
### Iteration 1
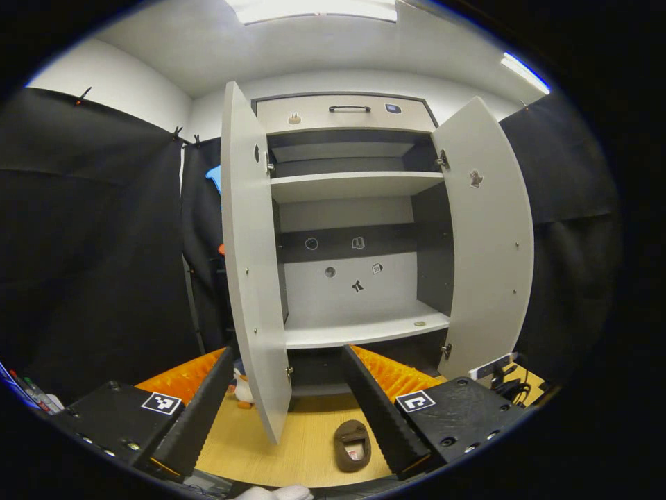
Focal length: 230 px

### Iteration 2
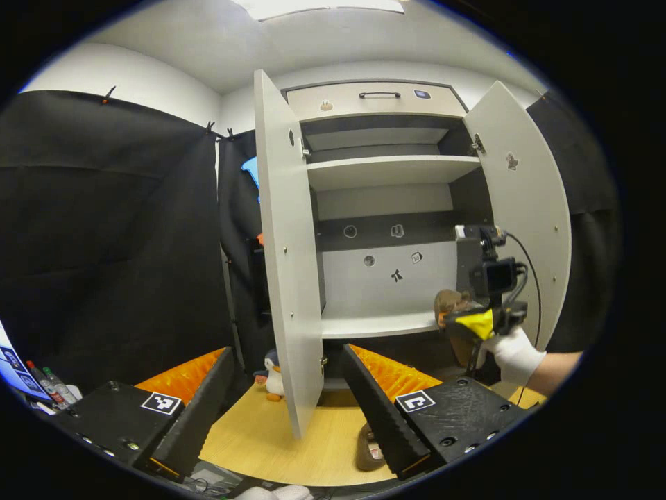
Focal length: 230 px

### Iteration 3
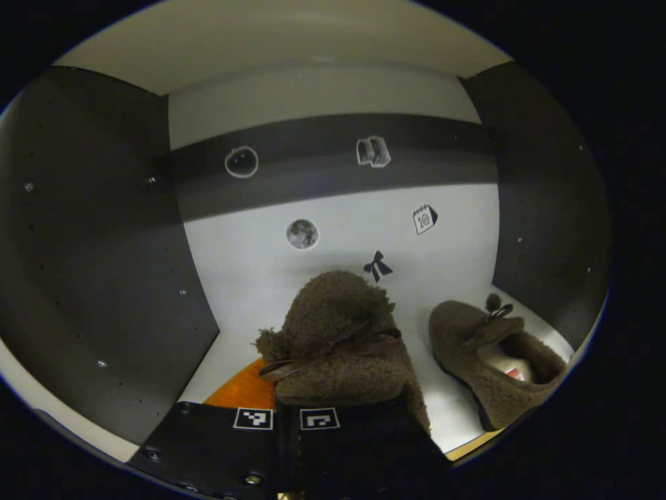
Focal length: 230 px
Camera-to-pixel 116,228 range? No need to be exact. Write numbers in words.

One hundred twenty-one millimetres

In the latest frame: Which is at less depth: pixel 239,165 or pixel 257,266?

Pixel 239,165

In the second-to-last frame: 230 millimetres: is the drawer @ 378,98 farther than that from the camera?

Yes

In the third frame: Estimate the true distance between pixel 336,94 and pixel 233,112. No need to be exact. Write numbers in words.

One hundred thirty-five millimetres

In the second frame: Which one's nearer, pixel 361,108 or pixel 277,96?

Pixel 277,96

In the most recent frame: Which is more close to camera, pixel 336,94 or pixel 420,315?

Pixel 336,94

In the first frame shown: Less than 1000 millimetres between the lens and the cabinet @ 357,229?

Yes

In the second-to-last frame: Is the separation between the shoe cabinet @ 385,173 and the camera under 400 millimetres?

No

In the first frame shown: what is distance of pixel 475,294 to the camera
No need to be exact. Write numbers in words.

Four hundred forty-seven millimetres

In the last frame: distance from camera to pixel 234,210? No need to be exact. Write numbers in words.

Two hundred forty-eight millimetres

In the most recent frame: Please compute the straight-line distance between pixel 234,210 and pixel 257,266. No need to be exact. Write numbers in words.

Eighty-eight millimetres

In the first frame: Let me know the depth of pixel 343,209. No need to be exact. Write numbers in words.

Eight hundred five millimetres

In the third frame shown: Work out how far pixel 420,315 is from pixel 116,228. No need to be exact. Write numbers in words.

Three hundred ninety-five millimetres

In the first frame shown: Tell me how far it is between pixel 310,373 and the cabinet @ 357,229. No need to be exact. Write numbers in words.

Five hundred ninety millimetres

